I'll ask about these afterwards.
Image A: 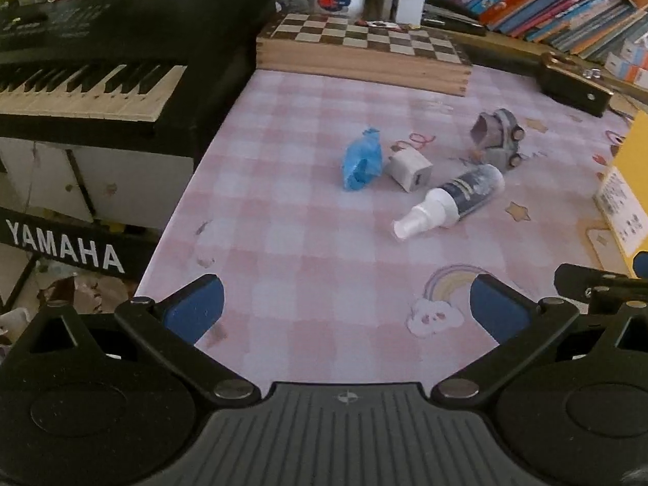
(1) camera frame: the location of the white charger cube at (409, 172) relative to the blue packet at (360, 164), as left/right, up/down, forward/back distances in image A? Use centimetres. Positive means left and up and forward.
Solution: -4.1, -0.6, 0.9
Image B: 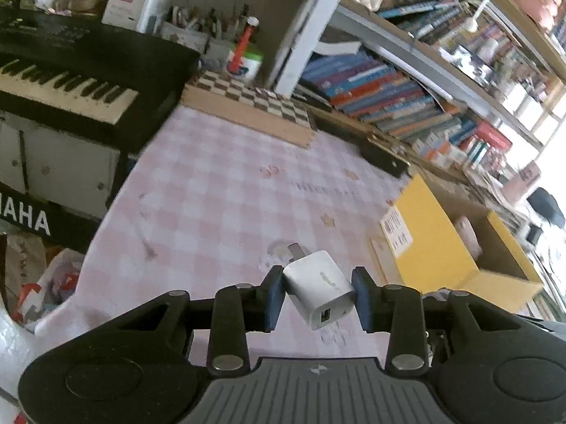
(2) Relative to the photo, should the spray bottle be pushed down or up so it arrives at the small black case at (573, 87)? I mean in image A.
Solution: up
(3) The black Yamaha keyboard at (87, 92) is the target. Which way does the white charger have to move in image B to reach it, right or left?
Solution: left
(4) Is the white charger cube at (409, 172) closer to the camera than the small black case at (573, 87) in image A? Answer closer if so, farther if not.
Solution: closer
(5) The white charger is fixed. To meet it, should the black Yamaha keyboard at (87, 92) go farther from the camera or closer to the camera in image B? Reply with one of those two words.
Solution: closer
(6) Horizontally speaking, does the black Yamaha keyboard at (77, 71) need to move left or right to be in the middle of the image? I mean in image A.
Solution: right
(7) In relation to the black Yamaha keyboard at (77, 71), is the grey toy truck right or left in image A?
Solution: right
